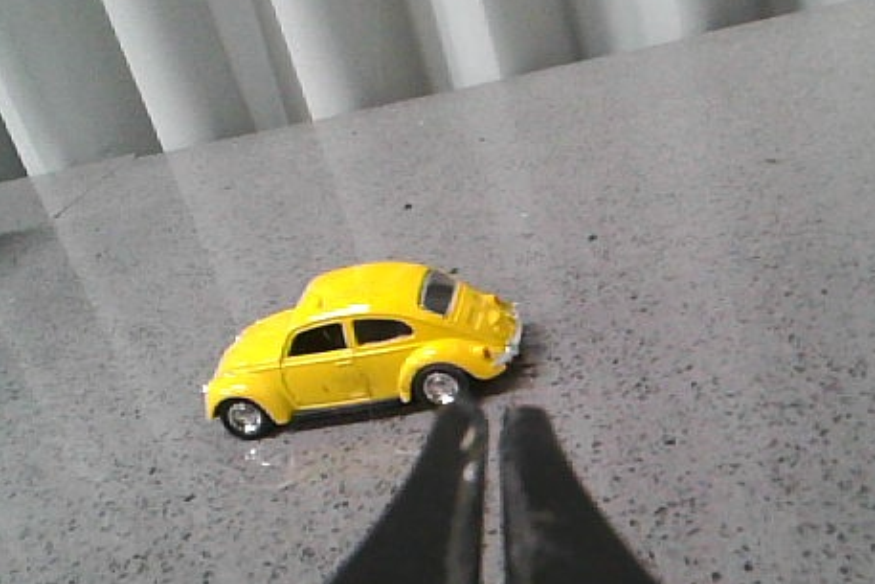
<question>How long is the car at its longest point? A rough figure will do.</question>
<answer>Probably 0.10 meters.</answer>
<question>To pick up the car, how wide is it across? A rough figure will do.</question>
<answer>I'd estimate 0.05 meters.</answer>
